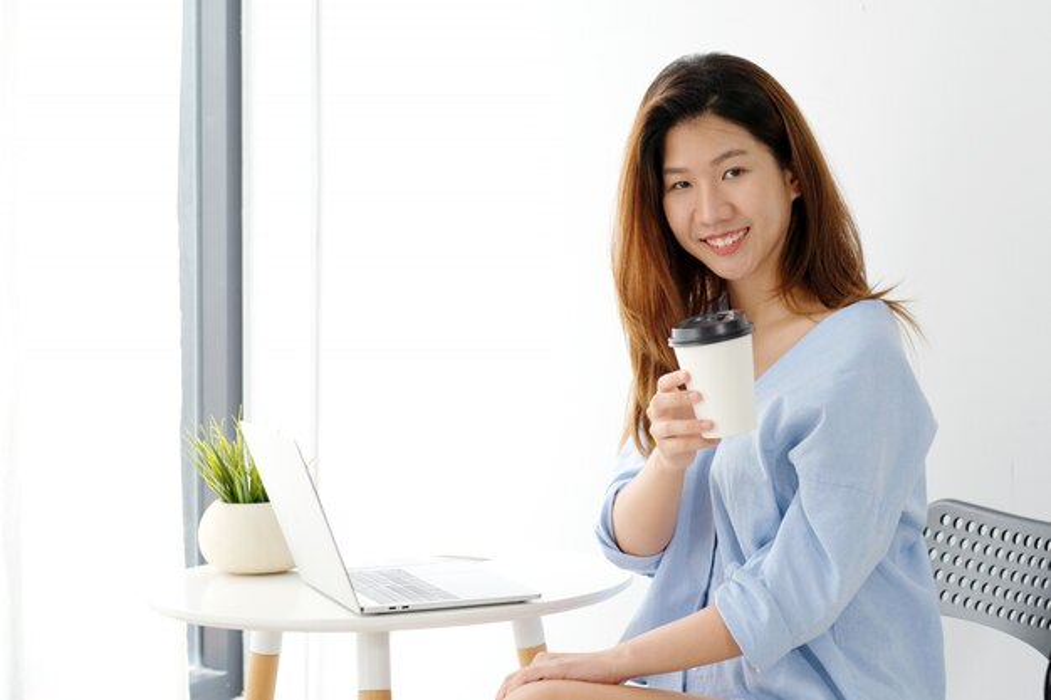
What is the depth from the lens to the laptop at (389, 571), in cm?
278.9
